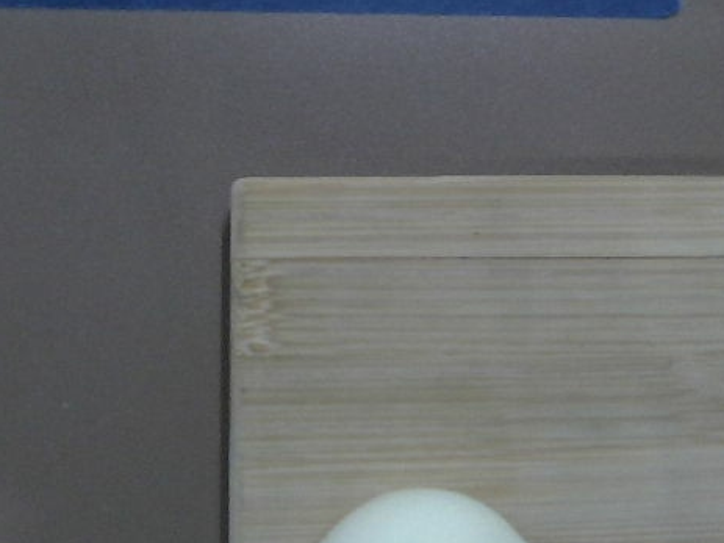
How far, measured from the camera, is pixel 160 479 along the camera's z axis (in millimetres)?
184

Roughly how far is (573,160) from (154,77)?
4.37 inches

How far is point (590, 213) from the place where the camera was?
0.580 feet

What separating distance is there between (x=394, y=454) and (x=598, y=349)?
0.181ft

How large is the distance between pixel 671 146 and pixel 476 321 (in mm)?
74

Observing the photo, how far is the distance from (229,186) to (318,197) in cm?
2.7

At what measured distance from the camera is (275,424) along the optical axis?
171 mm

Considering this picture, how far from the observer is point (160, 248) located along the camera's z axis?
182 millimetres

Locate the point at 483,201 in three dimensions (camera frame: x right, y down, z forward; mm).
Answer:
(29, -17, 175)

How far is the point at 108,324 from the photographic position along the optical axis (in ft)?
0.60

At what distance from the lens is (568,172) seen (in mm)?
191

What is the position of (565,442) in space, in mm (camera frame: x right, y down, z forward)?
(49, 41, 177)

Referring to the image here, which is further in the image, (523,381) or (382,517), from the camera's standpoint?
(523,381)

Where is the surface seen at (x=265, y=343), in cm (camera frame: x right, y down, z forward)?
(-2.3, 1.7, 17.1)

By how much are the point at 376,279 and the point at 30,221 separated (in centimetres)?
8.8

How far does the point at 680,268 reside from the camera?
0.18 metres

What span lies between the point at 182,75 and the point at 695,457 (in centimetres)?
15.8

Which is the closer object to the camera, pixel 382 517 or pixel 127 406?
pixel 382 517

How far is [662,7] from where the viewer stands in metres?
0.19

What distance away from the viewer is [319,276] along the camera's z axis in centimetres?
17.1

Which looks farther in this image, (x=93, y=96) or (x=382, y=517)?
(x=93, y=96)
